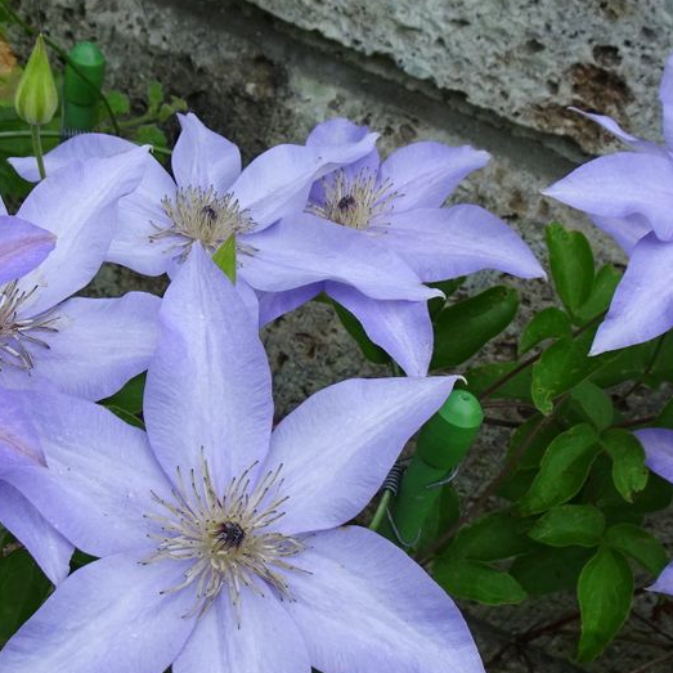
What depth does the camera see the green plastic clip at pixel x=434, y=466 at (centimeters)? Approximately 37.0cm.
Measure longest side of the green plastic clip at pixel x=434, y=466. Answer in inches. Around 1.6in, longest side.
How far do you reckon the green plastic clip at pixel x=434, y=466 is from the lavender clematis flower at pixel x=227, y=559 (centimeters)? About 5.6cm.
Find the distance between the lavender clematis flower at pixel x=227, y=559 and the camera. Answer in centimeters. 36.8cm or so.
